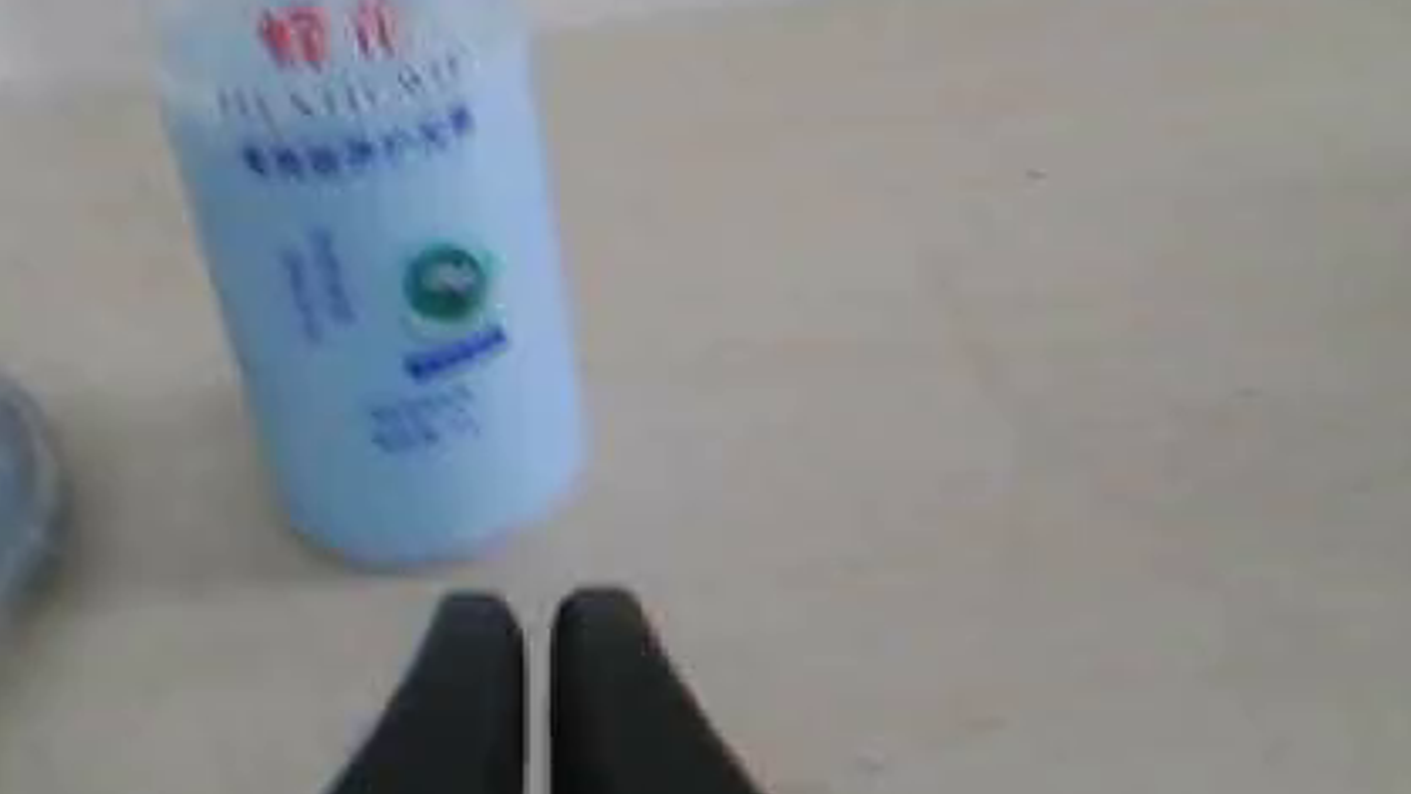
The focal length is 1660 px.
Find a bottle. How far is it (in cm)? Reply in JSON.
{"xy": [366, 214], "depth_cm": 36.2}
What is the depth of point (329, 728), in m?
0.384
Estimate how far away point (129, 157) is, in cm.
67.2
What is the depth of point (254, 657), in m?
0.409
